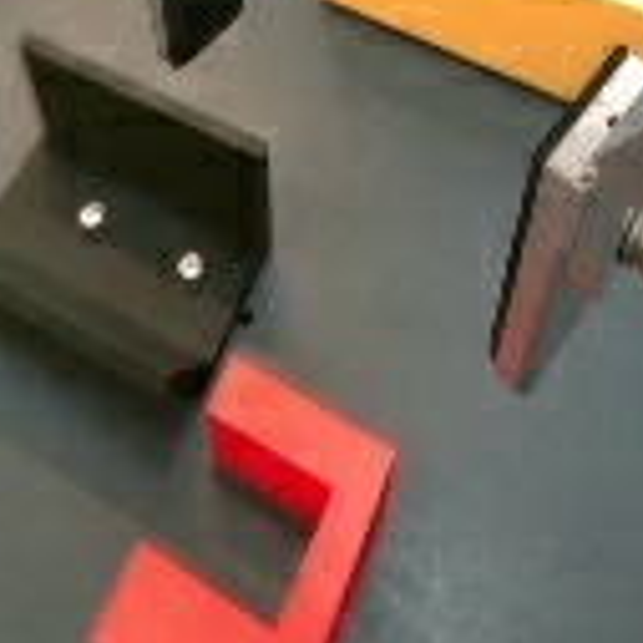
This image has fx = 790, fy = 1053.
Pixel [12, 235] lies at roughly 349 mm from the camera.
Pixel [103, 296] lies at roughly 336 mm from the camera.
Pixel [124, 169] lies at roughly 360 mm from the camera.
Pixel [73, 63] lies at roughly 336 mm from the camera.
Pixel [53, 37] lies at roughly 414 mm from the camera.
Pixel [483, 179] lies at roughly 377 mm from the camera.
